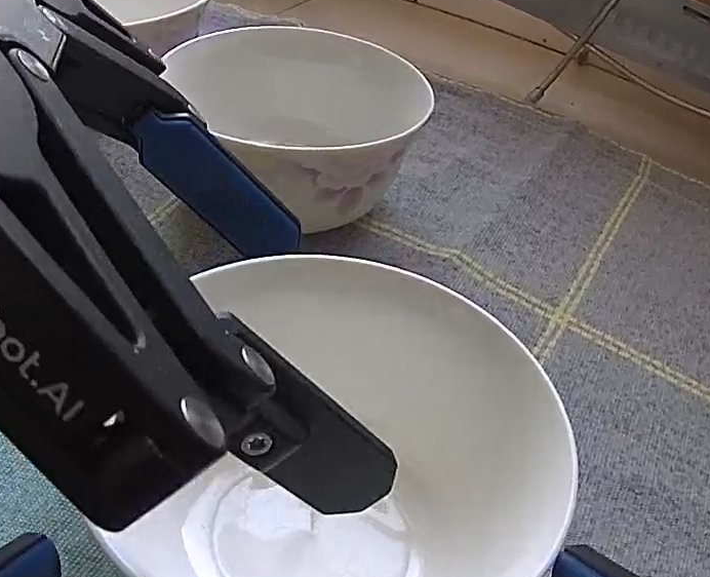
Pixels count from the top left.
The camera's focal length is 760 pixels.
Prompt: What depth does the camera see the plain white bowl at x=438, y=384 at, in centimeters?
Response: 18.3cm

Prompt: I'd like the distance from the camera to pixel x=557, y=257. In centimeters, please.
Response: 31.5cm

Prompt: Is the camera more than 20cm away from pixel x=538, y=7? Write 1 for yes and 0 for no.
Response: 1

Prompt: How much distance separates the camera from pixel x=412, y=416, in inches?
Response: 7.3in

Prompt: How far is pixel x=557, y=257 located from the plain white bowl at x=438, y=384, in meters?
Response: 0.152m

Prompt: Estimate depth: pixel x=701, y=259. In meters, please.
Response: 0.334m

